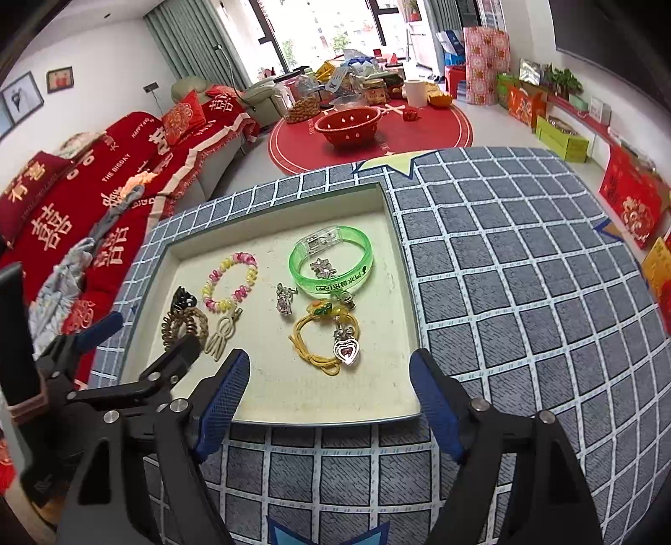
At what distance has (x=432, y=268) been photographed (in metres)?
0.21

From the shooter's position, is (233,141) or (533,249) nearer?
(533,249)

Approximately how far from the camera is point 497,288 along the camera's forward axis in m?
0.18

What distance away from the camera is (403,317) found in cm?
18.9

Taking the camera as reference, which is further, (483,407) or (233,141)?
(233,141)

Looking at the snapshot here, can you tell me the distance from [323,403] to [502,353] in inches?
5.26

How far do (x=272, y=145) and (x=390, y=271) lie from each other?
0.79 metres

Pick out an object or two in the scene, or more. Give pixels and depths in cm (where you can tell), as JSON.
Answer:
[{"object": "grey checked cloth", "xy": [524, 294], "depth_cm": 16.6}, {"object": "heart pendant", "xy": [347, 351], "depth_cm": 17.9}, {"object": "green bangle", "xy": [331, 262]}]

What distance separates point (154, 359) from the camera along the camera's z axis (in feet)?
0.78

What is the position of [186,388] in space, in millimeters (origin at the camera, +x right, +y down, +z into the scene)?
(-133, 96, 203)

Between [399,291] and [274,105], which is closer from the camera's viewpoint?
[399,291]

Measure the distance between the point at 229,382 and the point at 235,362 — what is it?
11 millimetres

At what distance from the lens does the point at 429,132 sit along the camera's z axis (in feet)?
1.86

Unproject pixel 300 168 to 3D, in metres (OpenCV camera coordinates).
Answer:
(-0.071, -0.304, 0.615)

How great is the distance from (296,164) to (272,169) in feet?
3.62

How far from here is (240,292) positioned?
242 millimetres

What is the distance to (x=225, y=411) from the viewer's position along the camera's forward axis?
8.2 cm

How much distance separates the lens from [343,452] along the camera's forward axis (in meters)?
0.15
